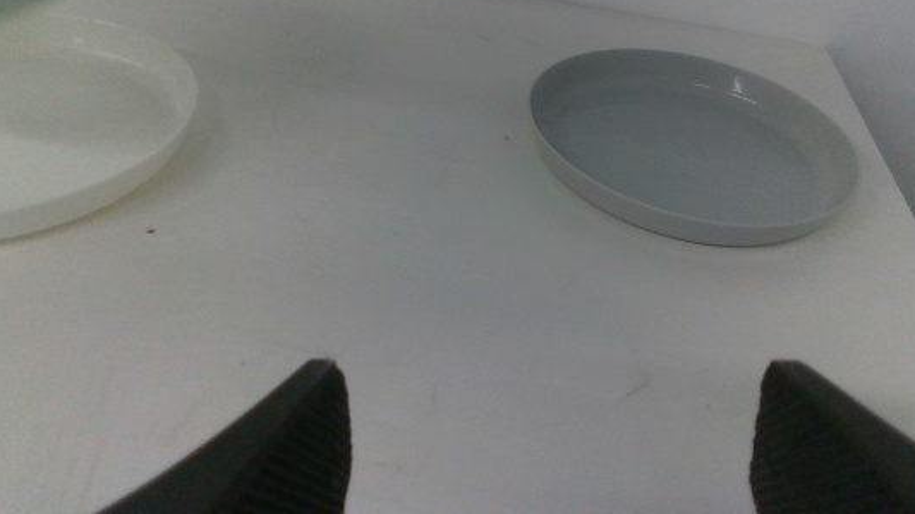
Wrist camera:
> Centring the white bowl at (x=54, y=128) horizontally in the frame: does it need to travel right or left?
right
> Is the light grey bowl at (x=697, y=145) too far for the gripper's fingertips, given they can travel 20cm at most?
yes
